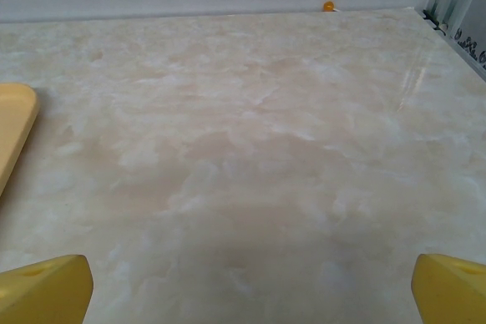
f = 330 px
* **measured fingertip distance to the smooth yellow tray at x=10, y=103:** 27.9 cm.
